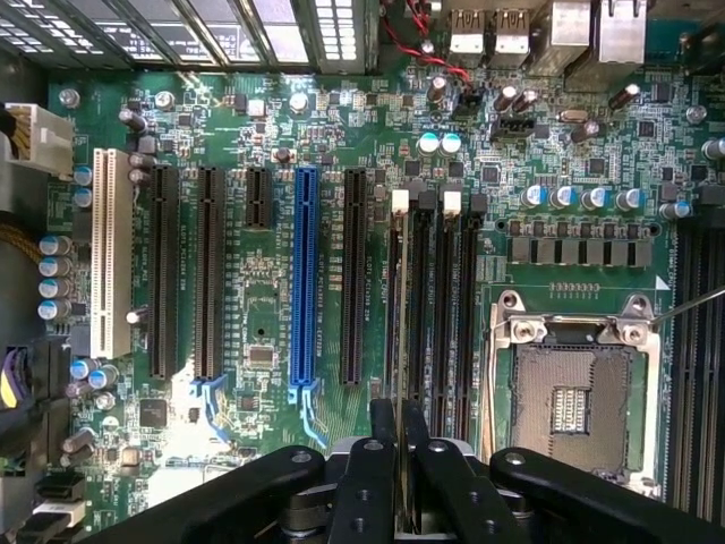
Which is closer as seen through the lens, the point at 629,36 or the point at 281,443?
the point at 629,36

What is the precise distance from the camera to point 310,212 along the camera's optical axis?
0.183 m

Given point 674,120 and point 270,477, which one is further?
point 674,120

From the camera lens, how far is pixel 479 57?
18.0 cm

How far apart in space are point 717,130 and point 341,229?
168 mm

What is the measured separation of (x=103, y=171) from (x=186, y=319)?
0.069 metres

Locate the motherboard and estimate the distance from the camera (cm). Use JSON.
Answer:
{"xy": [262, 125], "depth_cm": 19.3}

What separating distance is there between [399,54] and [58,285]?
0.576ft

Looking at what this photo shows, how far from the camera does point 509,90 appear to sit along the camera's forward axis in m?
0.178

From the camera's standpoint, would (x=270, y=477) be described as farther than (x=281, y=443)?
No

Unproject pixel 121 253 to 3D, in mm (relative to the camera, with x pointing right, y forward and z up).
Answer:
(-100, 185, 10)

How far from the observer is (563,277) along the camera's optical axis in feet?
0.628

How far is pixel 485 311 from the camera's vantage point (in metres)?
0.192

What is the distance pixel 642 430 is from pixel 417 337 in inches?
4.22

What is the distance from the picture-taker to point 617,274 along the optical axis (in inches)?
7.52

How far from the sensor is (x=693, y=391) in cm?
19.2

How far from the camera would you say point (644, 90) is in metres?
0.189

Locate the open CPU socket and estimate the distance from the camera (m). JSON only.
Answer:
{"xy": [572, 398], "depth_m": 0.191}

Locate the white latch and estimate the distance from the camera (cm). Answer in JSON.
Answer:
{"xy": [399, 202], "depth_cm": 17.4}

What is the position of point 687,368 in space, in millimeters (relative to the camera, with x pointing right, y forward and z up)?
(140, 190, -39)
